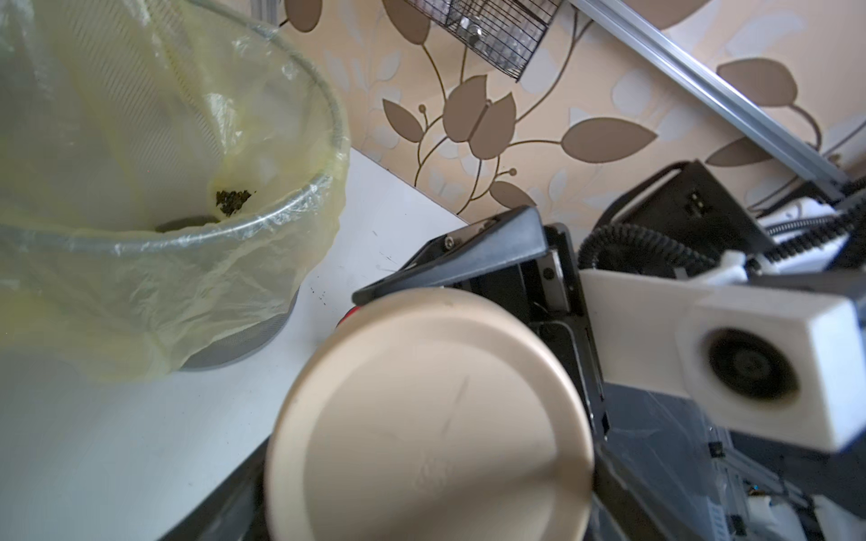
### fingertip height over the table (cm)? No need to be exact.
34

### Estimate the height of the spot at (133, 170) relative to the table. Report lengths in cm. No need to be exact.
13

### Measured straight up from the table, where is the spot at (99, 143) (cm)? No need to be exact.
17

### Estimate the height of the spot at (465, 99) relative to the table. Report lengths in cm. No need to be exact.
19

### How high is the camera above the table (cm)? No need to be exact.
44

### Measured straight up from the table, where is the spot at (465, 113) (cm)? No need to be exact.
17

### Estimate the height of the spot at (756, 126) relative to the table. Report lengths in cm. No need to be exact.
40

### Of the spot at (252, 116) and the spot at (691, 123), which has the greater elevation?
spot at (691, 123)

